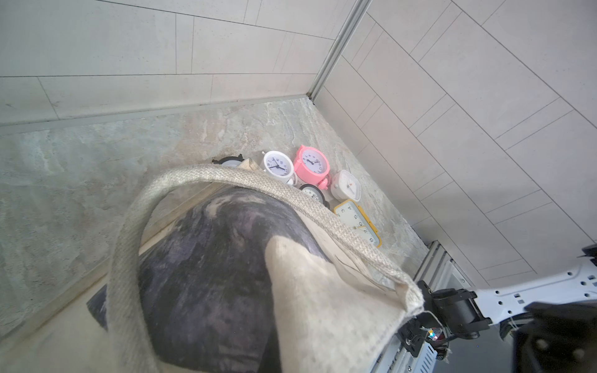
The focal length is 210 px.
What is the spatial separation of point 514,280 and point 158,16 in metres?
1.103

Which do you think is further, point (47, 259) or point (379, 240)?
point (379, 240)

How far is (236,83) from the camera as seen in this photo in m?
0.615

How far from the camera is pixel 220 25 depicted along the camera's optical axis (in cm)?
46.9

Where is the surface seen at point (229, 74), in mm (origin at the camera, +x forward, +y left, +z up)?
(577, 172, 310)

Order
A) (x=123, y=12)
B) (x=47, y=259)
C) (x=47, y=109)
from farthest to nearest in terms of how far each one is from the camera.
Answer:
1. (x=47, y=109)
2. (x=123, y=12)
3. (x=47, y=259)

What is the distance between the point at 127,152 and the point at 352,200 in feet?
1.832

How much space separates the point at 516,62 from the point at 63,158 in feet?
3.202

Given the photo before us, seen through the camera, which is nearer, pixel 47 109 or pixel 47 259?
pixel 47 259

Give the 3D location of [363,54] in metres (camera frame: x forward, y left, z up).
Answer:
(0.700, -0.242, 0.439)

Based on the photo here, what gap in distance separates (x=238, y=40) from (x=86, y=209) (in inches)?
18.51

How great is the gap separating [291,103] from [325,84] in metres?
0.176

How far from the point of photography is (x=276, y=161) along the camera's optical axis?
59.2 centimetres

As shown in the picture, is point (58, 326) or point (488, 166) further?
point (488, 166)

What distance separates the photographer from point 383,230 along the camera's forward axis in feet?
2.136

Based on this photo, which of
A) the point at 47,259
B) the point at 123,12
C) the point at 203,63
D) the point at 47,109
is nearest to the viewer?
the point at 47,259

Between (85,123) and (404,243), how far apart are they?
0.859m

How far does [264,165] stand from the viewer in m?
0.557

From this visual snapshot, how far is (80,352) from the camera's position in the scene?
274 millimetres

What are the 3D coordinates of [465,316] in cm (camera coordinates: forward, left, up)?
(42.7, -35.8, -23.4)

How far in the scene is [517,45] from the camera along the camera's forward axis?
48.4 cm

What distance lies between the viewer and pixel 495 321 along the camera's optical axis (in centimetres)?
40.7

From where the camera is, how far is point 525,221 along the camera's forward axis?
1.858 ft
